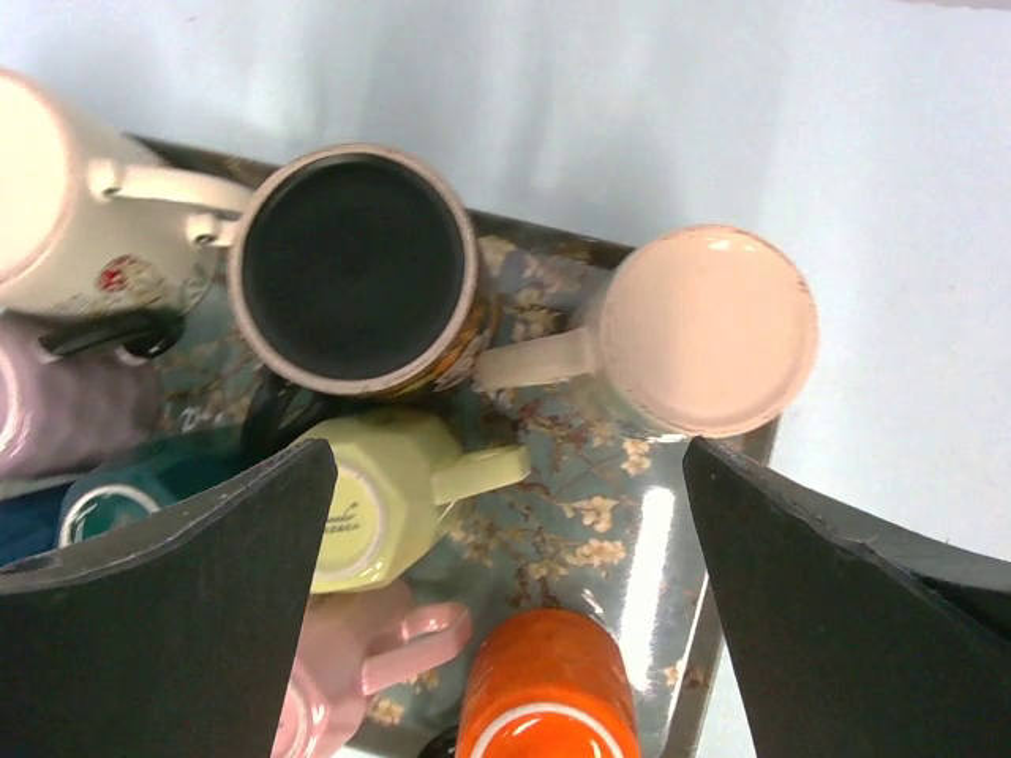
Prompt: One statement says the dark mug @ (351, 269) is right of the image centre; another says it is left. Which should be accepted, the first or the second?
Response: the second

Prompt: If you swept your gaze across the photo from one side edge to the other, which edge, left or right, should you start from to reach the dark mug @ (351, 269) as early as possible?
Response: left

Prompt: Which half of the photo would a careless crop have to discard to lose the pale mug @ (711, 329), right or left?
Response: right

